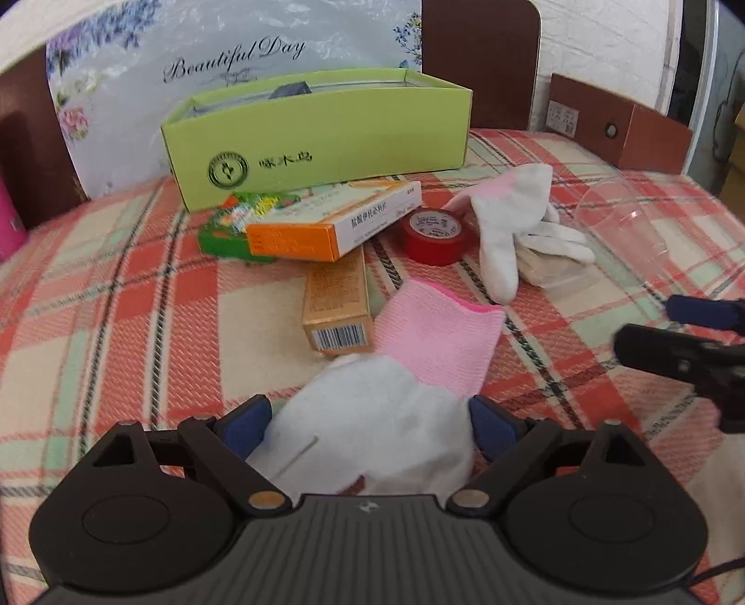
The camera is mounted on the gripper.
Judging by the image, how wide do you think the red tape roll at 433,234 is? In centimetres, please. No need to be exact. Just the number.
4
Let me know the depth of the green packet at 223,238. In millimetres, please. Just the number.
222
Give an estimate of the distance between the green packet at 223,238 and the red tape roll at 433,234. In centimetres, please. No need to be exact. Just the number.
14
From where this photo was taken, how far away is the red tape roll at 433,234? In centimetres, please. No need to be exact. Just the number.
22
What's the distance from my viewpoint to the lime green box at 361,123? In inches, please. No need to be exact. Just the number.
10
